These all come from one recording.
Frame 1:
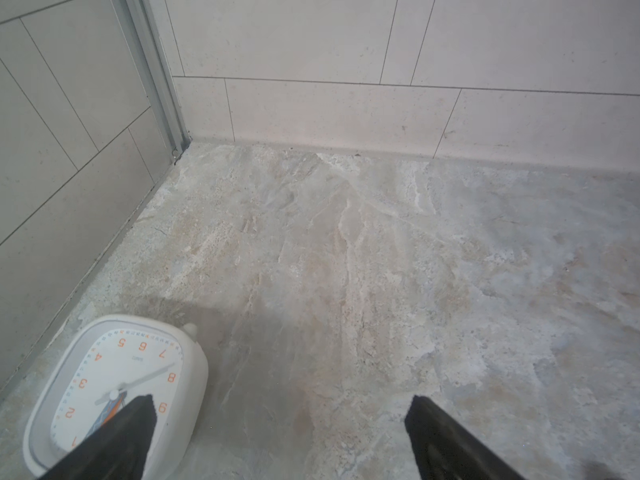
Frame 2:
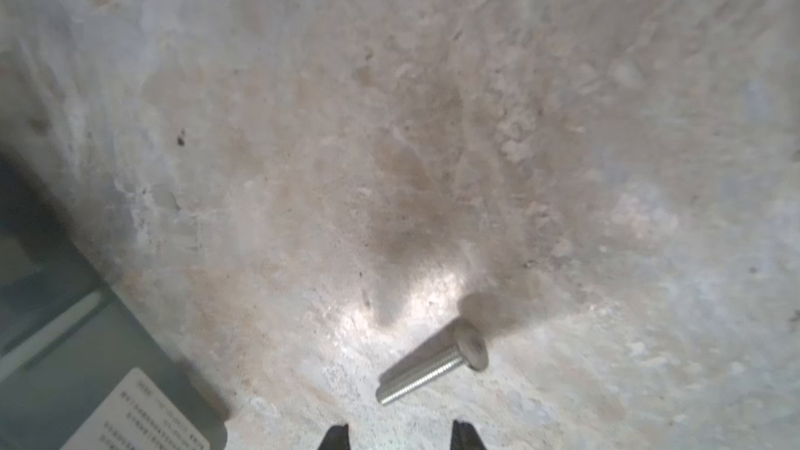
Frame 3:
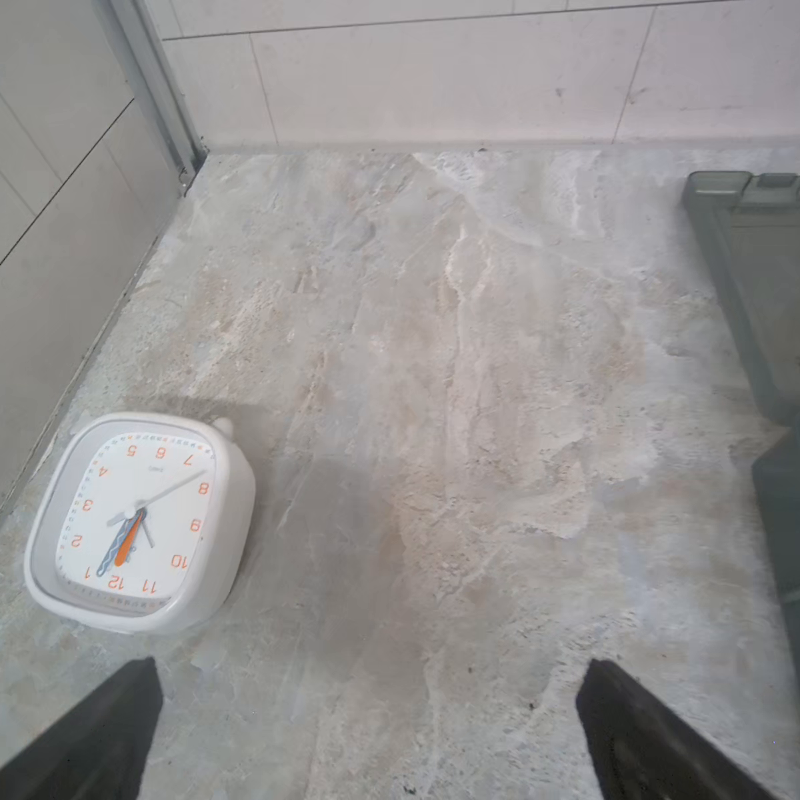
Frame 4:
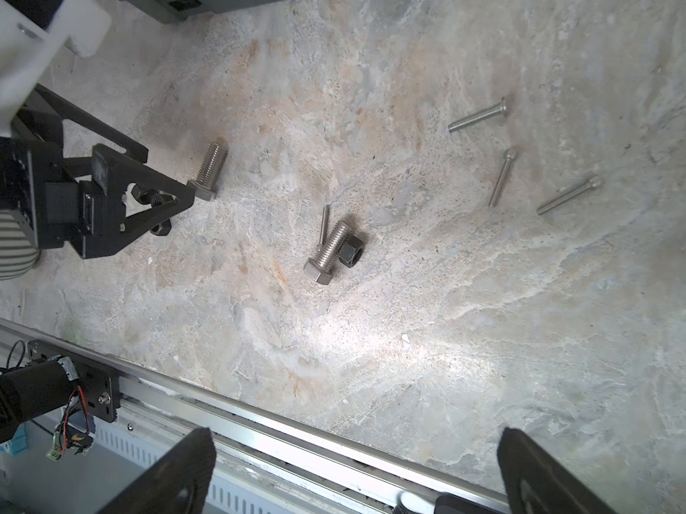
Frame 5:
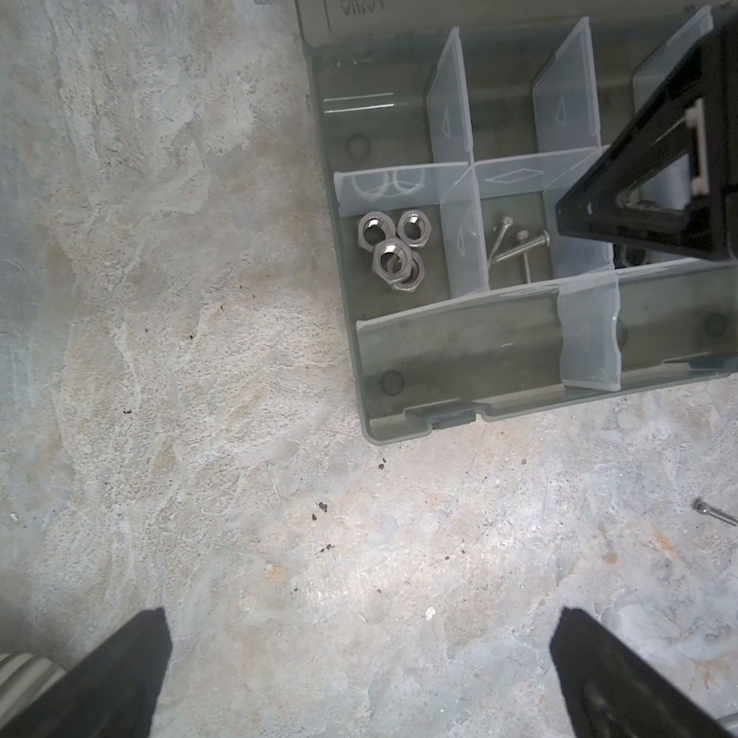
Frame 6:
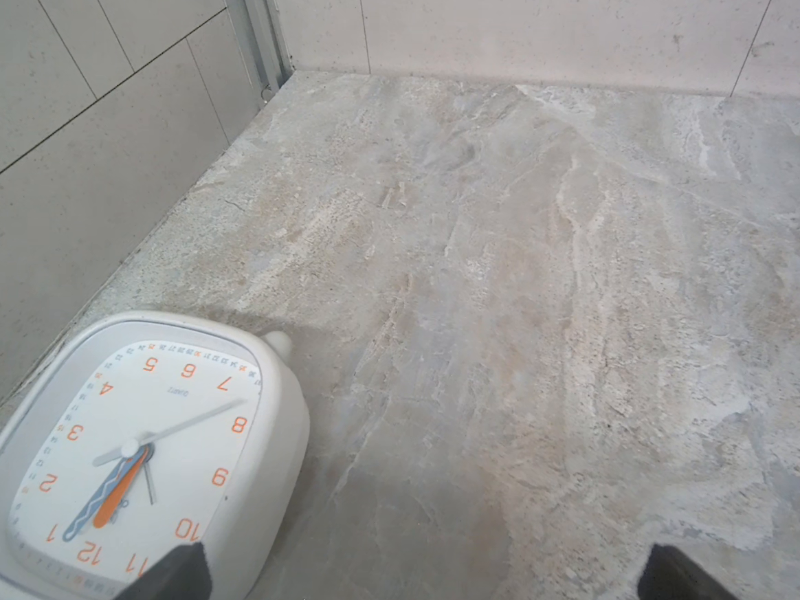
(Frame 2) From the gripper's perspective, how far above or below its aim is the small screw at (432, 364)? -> 0.7cm up relative to the gripper axis.
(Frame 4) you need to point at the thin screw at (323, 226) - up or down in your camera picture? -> Up in the wrist-cam view.
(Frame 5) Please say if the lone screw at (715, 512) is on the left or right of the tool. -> Hmm, right.
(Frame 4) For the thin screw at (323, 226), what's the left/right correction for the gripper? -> Something like 2.4cm to the left.
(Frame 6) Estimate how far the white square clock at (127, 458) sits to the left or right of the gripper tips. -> I'd say 9.4cm to the left.
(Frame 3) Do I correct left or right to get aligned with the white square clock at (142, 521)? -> It's left for the white square clock at (142, 521).
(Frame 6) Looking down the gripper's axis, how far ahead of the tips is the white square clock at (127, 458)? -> I'd say 5.2cm.
